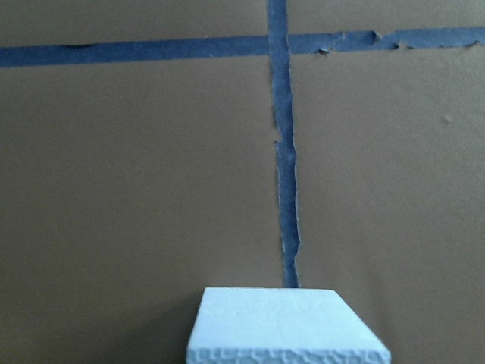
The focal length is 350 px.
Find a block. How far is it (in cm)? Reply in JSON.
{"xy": [245, 325], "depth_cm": 11.8}
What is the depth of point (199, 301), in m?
0.17
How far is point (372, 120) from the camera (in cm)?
17.2
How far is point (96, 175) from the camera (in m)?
0.17
